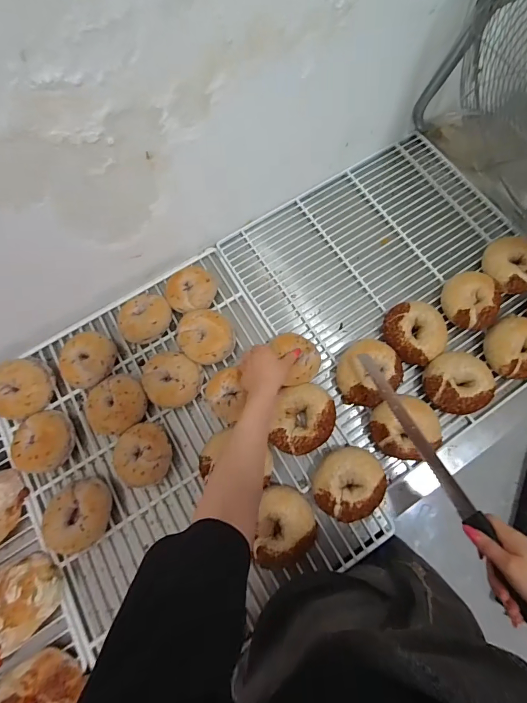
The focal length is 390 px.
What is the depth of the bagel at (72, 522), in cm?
61.4
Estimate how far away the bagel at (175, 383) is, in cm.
69.6
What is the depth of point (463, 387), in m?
0.651
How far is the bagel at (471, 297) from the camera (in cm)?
72.8
